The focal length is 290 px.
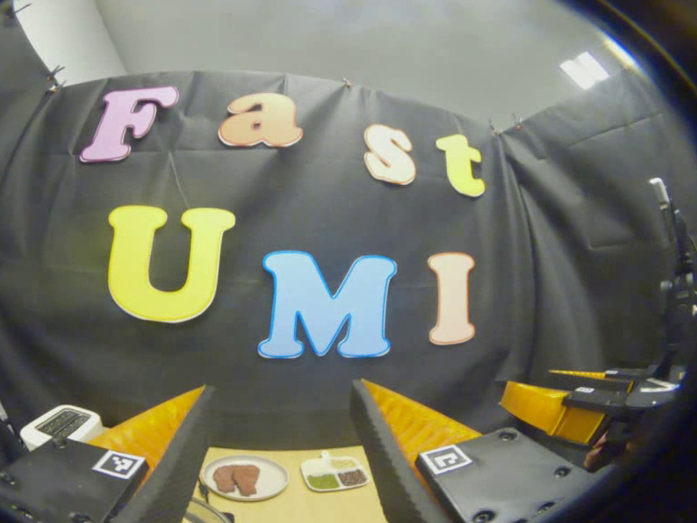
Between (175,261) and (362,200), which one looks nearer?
(175,261)

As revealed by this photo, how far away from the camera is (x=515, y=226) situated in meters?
0.55

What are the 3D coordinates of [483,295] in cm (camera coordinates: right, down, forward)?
(28.3, 7.6, 54.6)

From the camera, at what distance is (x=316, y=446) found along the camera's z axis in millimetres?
521

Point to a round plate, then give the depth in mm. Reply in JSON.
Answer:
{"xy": [244, 478], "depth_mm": 371}

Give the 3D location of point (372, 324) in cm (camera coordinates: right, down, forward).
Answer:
(4.9, 13.1, 52.6)

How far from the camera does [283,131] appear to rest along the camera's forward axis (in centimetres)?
48.4

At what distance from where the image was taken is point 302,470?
439mm

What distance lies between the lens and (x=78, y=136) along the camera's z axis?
33.8 cm

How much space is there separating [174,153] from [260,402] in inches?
21.93

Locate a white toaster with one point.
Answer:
(62, 425)

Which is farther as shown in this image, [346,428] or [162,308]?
[346,428]

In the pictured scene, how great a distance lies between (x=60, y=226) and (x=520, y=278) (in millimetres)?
923

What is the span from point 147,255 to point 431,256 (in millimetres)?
519

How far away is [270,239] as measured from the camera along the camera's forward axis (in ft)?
1.54

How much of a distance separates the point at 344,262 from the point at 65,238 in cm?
53.4

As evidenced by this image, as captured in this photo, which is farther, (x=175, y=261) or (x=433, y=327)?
(x=433, y=327)

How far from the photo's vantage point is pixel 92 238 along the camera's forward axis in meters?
0.35

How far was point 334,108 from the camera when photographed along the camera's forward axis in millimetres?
527
